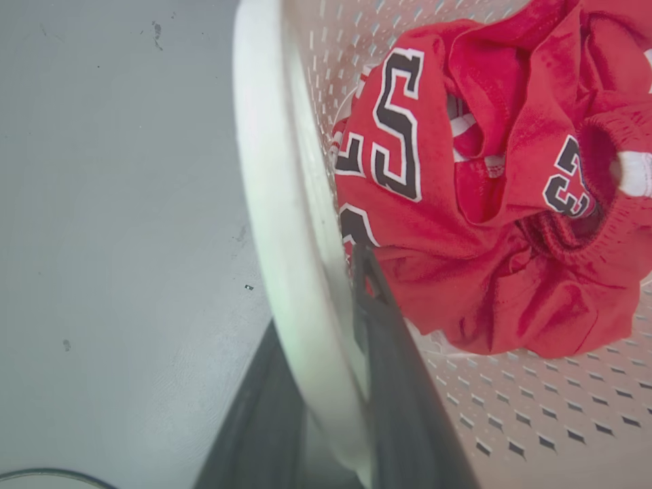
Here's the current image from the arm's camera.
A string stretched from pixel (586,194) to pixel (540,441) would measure 4.9 inches.
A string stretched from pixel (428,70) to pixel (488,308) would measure 5.4 inches.
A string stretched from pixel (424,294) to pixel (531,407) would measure 3.0 inches.
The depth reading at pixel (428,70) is 6.2 inches.
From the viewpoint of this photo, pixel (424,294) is 7.6 inches away.
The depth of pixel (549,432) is 5.7 inches.
